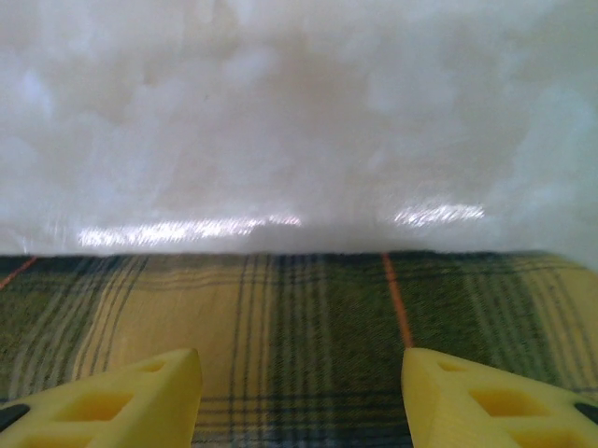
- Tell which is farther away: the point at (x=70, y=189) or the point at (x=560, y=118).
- The point at (x=70, y=189).
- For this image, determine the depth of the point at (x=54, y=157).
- About 5.4 in.
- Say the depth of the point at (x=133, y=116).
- About 5.2 in.
